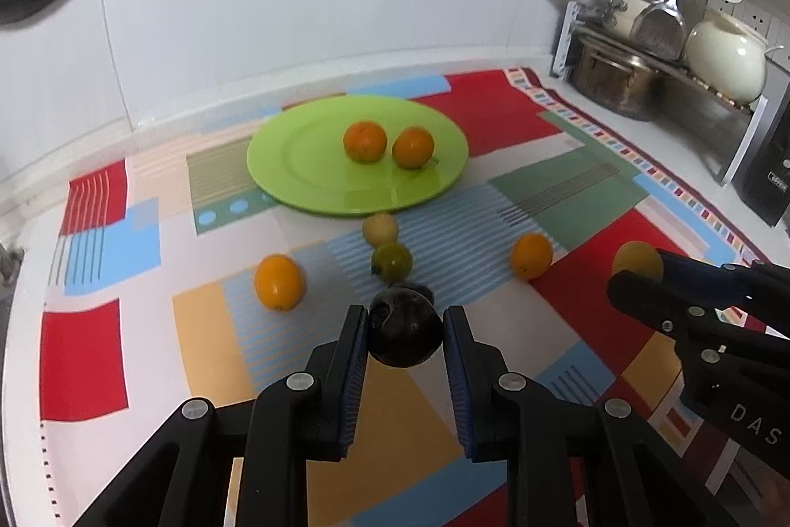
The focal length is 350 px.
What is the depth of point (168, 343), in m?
0.189
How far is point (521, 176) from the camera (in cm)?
35.0
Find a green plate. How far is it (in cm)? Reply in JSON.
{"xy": [299, 161], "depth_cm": 33.4}
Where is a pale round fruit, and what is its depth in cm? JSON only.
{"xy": [379, 228], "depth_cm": 25.3}
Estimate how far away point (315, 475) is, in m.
0.145
